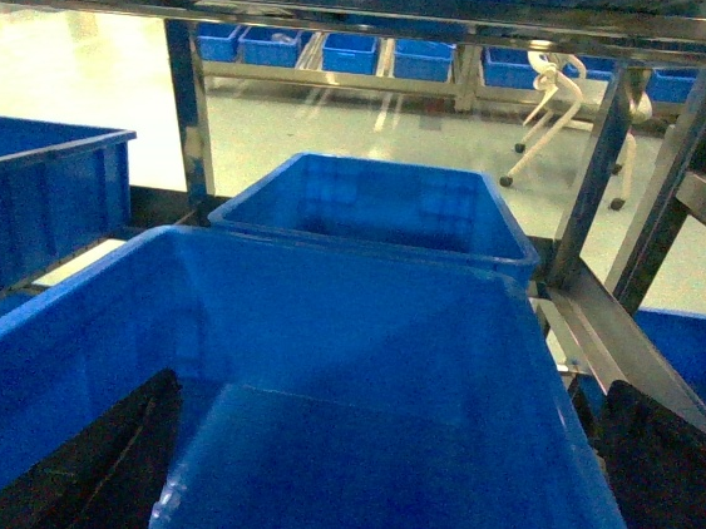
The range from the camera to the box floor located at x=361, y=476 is 16.3 inches.
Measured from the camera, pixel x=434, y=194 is 34.0 inches away.
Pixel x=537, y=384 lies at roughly 11.4 inches from the camera.
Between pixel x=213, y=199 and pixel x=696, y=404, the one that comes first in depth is pixel x=696, y=404.
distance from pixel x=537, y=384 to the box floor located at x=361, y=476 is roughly 7.6 inches
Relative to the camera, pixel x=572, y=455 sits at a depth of 8.9 inches.
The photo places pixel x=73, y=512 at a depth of 2.5 inches.
